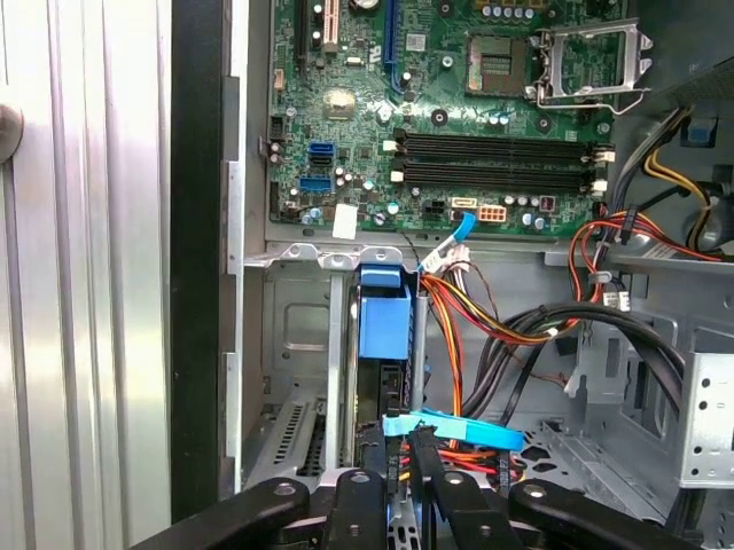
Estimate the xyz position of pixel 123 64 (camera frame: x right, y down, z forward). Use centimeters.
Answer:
(-18.6, -16.5, 34.2)

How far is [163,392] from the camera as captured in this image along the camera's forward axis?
1.209 ft

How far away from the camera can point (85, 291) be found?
0.359 metres

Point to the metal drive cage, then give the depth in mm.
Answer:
(293,344), 364 mm

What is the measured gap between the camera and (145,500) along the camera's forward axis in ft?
1.239

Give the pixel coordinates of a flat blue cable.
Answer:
(459, 431)

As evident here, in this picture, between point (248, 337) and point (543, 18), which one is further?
point (543, 18)

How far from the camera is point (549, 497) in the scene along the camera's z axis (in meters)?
0.104

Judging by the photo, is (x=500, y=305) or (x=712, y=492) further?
(x=500, y=305)

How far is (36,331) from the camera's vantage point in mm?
359

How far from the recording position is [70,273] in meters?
0.357

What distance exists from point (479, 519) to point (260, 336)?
285 millimetres

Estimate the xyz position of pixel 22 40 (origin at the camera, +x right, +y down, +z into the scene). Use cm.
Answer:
(-26.1, -18.2, 34.0)

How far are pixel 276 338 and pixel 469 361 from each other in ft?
0.507

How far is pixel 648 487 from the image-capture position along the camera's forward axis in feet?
0.913

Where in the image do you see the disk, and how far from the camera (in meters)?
(383, 384), 0.207 meters

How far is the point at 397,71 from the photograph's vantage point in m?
0.331

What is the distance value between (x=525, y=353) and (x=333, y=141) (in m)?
0.225

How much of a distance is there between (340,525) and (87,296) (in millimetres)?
349

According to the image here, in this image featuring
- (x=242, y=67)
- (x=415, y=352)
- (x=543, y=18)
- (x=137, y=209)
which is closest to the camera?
(x=242, y=67)
